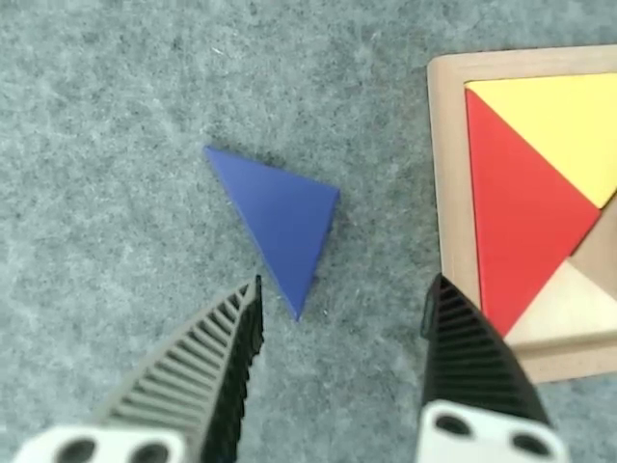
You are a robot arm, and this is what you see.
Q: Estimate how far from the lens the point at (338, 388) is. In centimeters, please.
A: About 16 centimeters.
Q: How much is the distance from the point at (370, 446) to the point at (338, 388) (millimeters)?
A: About 25 millimeters.
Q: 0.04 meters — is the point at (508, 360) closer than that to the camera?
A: No.
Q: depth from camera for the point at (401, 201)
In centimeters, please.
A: About 16 centimeters.
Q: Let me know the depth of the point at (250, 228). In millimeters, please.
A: About 146 millimeters.
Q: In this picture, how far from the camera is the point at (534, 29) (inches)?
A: About 7 inches.
